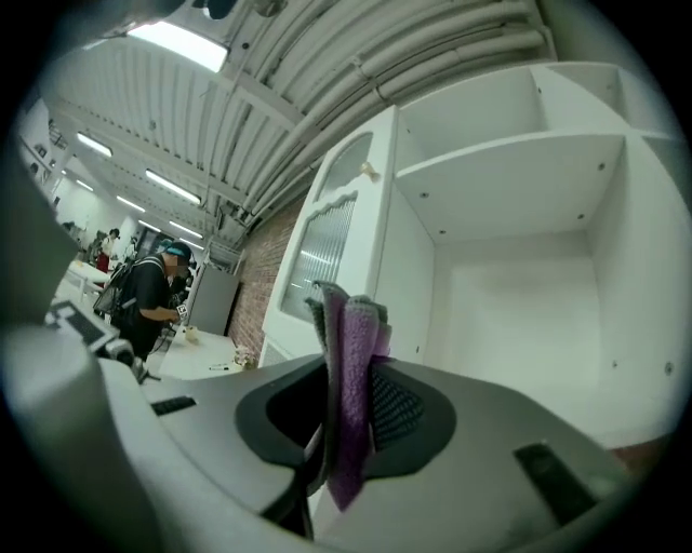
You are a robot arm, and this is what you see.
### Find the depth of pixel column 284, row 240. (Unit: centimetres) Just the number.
142.0

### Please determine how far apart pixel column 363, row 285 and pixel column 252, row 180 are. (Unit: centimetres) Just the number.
281.9

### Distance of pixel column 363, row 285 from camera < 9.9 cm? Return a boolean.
False

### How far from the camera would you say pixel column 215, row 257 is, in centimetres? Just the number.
278.8

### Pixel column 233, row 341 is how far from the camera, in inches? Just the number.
62.9

